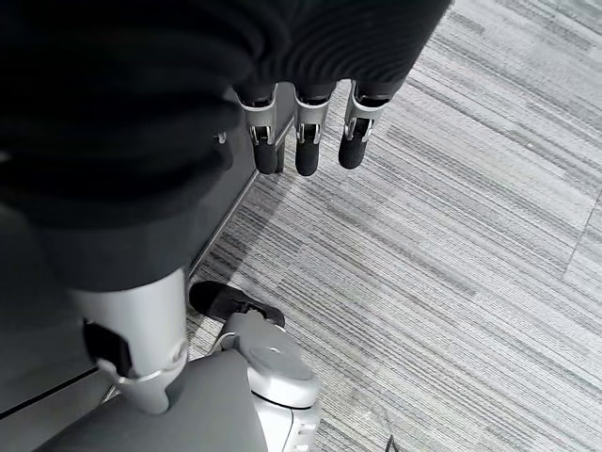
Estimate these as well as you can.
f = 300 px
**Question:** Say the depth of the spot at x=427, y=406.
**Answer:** 54.7 centimeters

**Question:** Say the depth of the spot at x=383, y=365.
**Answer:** 55.7 centimeters

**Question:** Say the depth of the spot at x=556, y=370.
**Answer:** 55.5 centimeters

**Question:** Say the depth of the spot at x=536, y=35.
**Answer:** 64.9 centimeters

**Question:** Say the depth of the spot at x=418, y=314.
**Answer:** 57.1 centimeters

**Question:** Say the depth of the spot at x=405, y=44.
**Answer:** 7.3 centimeters

